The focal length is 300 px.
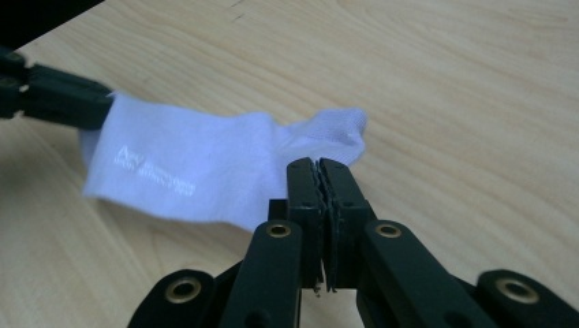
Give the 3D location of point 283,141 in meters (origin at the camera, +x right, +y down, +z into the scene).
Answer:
(-0.003, -0.013, 0.177)

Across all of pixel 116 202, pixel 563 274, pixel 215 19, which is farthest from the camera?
pixel 215 19

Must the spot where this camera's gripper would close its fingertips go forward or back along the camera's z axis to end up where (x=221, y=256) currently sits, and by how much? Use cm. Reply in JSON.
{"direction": "forward", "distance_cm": 3.3}

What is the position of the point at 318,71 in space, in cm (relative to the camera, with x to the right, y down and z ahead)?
(2.1, -6.5, 21.1)

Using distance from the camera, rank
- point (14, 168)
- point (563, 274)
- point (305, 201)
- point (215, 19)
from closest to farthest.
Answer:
point (305, 201)
point (563, 274)
point (14, 168)
point (215, 19)

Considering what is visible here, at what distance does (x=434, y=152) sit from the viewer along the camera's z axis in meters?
0.161

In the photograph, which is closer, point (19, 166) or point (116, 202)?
point (116, 202)

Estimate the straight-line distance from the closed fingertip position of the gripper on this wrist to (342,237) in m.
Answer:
0.038

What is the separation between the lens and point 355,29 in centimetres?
23.2

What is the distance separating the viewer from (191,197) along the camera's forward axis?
0.142m

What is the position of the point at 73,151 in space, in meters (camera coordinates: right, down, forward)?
(-0.147, -0.009, 0.201)

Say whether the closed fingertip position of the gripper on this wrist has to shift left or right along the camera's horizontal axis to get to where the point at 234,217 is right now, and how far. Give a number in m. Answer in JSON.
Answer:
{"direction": "left", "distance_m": 0.033}

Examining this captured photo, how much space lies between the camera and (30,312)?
143mm

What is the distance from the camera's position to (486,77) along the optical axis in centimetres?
18.6

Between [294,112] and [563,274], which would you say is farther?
[294,112]

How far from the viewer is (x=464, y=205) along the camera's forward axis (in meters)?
0.143

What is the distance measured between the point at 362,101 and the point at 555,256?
0.121 metres

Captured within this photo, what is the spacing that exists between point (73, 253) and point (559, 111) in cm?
27.7

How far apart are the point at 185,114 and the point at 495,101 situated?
0.186 metres

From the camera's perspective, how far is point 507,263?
12.6 cm

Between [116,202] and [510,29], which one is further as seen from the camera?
[510,29]

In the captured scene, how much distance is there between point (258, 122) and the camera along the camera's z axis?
7.21 inches

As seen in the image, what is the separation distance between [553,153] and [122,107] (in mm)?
230

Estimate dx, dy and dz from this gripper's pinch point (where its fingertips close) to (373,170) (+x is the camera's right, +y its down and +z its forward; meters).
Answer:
(0.037, -0.003, 0.048)

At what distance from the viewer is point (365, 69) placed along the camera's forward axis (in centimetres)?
20.6

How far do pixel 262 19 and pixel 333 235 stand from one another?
0.233 meters
